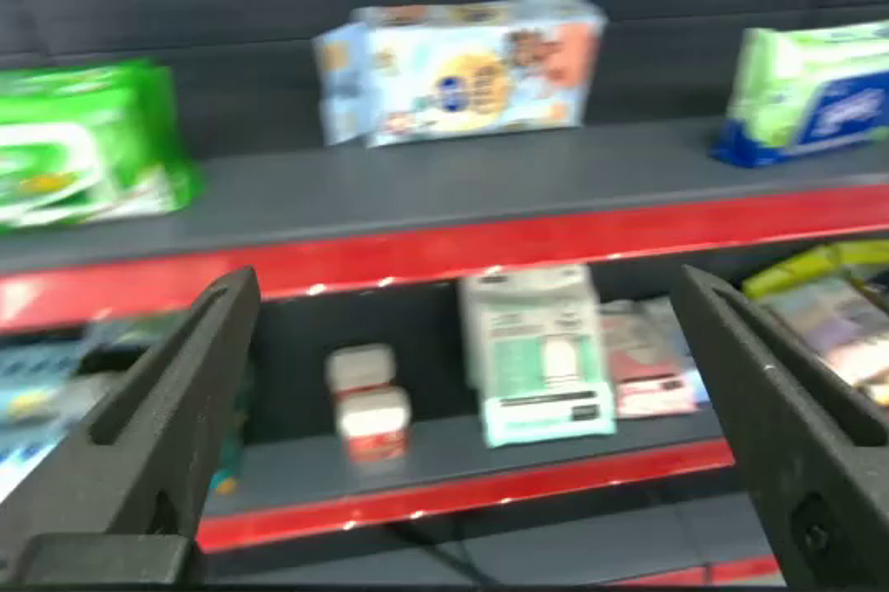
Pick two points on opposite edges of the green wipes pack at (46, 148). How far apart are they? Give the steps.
Real span ≈ 11.3 cm
Endpoints: (41, 70), (51, 223)
Span in pixels = sqrt((51 - 41)^2 + (223 - 70)^2) = 153 px
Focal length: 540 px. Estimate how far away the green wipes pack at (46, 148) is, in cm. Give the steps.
Depth = focal length * real span / span in pixels = 540 * 11.3 / 153 = 39.9 cm
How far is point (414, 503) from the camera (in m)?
0.728
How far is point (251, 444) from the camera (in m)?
0.770
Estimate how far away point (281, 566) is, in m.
1.010
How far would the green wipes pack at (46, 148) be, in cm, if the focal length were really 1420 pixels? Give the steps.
Depth = focal length * real span / span in pixels = 1420 * 11.3 / 153 = 104.9 cm
